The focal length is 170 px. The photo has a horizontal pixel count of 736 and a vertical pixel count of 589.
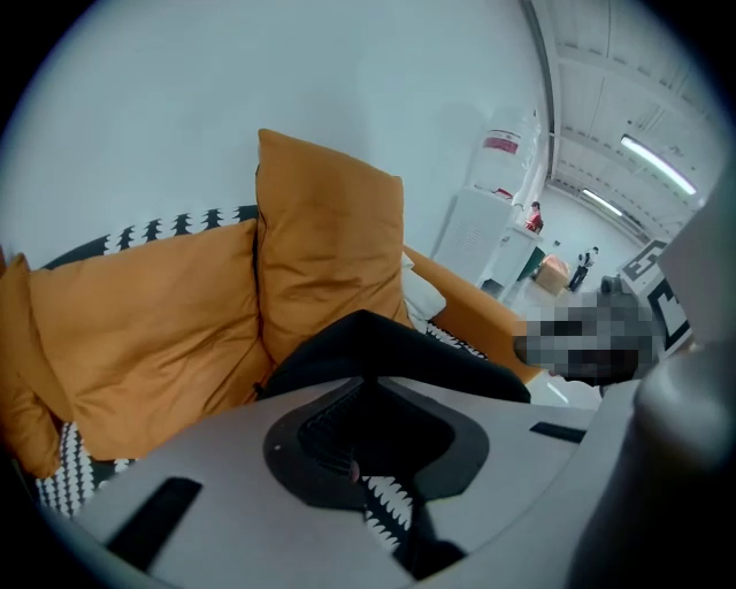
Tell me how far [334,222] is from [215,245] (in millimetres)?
211

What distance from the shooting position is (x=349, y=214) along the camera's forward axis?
1.035ft

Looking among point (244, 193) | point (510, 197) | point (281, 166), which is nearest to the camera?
point (281, 166)

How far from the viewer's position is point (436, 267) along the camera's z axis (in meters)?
0.543

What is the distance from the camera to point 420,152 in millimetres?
508

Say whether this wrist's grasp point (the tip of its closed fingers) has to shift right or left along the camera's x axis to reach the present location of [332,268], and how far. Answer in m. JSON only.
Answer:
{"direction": "left", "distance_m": 0.072}

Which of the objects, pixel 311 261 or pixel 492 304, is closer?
pixel 311 261

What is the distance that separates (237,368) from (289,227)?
253mm

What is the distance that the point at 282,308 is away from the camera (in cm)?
29.1

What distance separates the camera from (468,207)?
2.372 ft

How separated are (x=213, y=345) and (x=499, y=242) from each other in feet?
3.389

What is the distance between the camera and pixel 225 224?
0.898 feet

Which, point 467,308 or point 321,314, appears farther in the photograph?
point 467,308

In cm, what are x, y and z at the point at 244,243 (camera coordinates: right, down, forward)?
(-22.2, -8.9, 26.6)

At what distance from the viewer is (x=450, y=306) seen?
48.4 centimetres

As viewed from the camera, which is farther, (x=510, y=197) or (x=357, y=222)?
(x=510, y=197)

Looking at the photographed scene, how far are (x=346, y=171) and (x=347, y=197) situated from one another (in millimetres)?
60

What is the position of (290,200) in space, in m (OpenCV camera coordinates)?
(-0.133, -0.157, 0.260)

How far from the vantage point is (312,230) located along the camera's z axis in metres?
0.282

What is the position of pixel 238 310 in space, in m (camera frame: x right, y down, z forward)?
(-0.224, 0.029, 0.258)

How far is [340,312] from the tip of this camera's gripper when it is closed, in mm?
217

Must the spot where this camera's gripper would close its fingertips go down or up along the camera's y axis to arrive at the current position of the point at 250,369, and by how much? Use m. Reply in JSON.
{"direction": "down", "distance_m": 0.079}

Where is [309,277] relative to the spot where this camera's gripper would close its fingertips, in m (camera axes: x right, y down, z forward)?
(-0.110, -0.080, 0.182)

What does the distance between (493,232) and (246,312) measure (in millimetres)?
941

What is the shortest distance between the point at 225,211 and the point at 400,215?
0.419 m

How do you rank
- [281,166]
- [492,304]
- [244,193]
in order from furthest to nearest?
1. [492,304]
2. [244,193]
3. [281,166]

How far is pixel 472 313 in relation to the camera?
43.5cm
